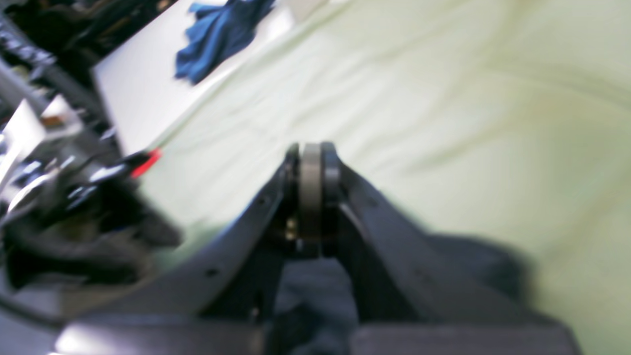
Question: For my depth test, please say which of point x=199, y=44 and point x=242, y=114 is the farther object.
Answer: Point x=199, y=44.

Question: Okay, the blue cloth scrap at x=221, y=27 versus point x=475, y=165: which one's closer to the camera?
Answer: Point x=475, y=165.

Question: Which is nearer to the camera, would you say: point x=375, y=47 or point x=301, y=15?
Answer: Point x=375, y=47.

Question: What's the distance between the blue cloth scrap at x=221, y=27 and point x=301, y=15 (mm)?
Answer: Roughly 189 millimeters.

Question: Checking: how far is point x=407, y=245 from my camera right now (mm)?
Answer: Roughly 65 millimeters.

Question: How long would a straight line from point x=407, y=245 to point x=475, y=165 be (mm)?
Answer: Roughly 236 millimeters.

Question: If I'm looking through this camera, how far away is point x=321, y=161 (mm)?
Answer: Roughly 96 millimeters.

